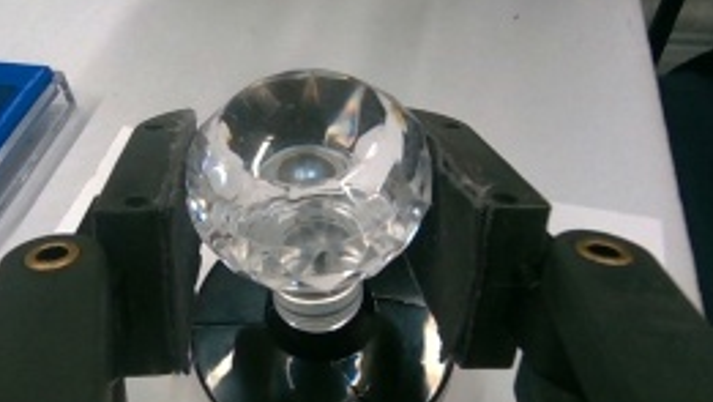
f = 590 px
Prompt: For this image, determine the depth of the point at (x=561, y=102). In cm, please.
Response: 17.9 cm from the camera.

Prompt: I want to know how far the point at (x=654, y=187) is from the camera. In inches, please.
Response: Its depth is about 6.3 in.

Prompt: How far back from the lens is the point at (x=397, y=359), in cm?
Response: About 10.4 cm from the camera.

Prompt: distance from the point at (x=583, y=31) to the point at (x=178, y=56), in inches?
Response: 5.2 in or so.

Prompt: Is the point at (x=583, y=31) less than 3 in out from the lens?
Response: Nope

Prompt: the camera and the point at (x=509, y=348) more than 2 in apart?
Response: Yep

